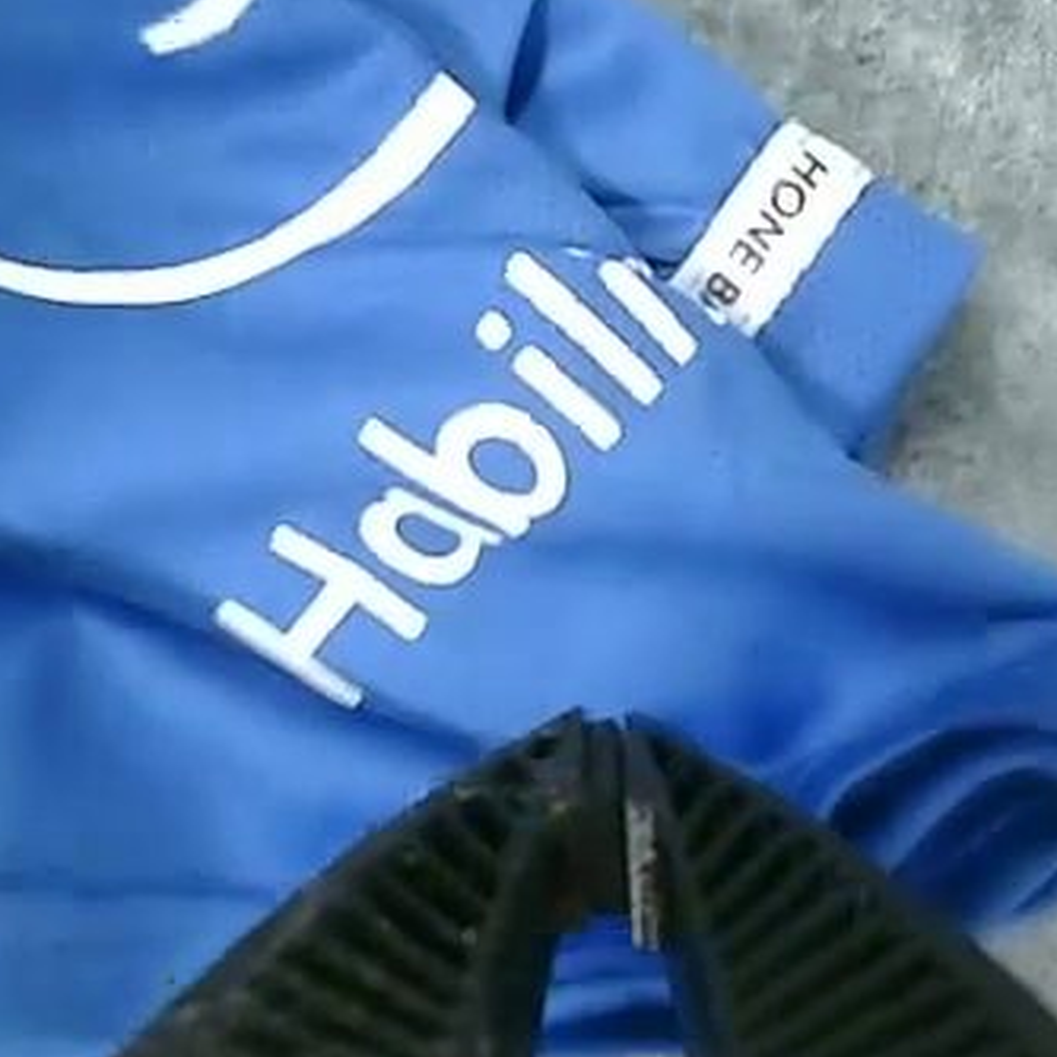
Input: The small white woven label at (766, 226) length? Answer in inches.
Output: around 0.8 inches
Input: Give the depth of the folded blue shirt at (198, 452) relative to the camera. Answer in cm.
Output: Depth: 14.6 centimeters.
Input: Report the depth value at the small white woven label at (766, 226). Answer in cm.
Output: About 15.0 centimeters.
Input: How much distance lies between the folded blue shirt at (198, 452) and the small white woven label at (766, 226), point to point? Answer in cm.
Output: Around 6.2 centimeters.
